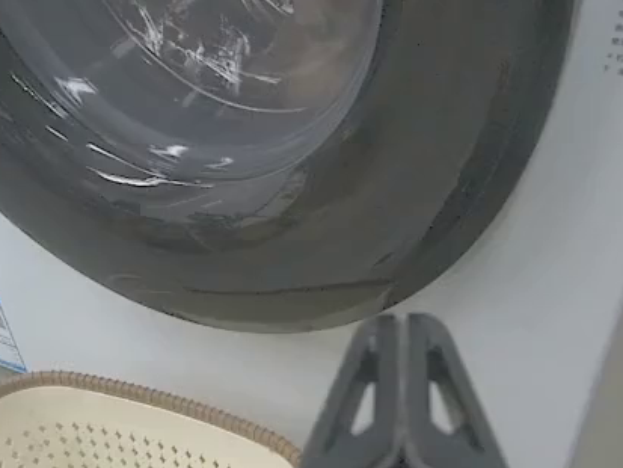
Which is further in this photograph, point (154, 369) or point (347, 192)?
point (154, 369)

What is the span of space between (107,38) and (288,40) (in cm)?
15.2

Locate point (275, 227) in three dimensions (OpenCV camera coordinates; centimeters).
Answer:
(-2.1, -0.3, 44.8)

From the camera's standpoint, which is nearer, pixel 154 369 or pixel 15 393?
pixel 15 393

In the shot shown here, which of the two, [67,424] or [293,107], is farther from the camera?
[67,424]

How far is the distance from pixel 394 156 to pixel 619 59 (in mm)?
119

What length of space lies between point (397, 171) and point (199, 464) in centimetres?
33.9

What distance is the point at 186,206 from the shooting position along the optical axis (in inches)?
19.35

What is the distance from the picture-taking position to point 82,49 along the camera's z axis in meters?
0.557

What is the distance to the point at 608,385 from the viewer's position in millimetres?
784

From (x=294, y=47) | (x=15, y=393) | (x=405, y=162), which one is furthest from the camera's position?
(x=15, y=393)

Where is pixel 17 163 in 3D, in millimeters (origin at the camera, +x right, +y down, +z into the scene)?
(-206, -48, 548)

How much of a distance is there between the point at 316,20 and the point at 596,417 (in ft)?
1.729

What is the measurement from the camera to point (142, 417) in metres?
0.602

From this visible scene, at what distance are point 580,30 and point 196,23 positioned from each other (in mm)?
262

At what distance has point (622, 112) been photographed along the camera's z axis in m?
0.364

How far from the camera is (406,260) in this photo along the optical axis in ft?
1.340

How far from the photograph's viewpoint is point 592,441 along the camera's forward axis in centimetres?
72.5

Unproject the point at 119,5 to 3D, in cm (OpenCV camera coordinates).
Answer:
(-13.0, -15.5, 53.4)

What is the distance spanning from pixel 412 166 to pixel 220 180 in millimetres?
169

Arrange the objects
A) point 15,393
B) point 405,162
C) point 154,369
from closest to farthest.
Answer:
point 405,162 → point 15,393 → point 154,369

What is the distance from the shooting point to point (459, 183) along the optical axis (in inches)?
14.41

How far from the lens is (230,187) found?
0.478 metres
